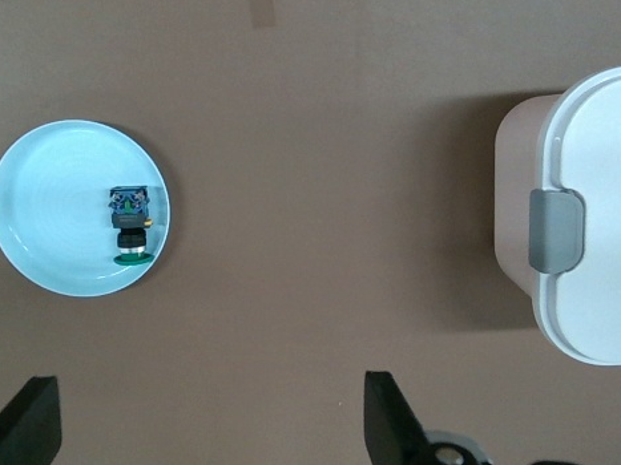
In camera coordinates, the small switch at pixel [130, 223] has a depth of 51 centimeters.
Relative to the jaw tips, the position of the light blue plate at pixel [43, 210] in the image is higher.
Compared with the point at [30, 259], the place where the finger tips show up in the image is lower.
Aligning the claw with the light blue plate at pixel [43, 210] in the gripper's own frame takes 20 centimeters to the left and 1 centimeter up.
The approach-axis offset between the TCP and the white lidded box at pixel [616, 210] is 22 centimeters.
